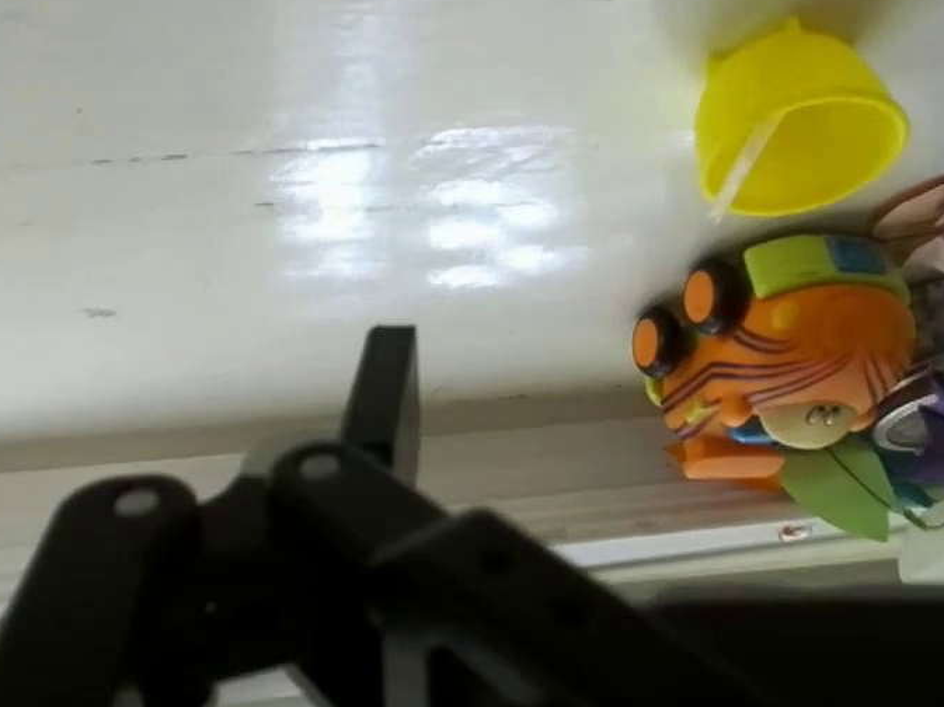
Prompt: Measured side to side, is the orange toy car larger than 2.1 inches? Reply YES or NO.
Response: YES

Prompt: how far away is the small yellow bowl from the camera in this shot
Report lengths in inches. Just the number.
Response: 10.6

Prompt: In the actual world, the orange toy car at pixel (774,359) is how far from the small yellow bowl at pixel (794,79), in inches? Just the number.
Response: 5.9

Prompt: How far away does the orange toy car sit from the point where this was shot, in inches? Just the number.
Response: 15.3

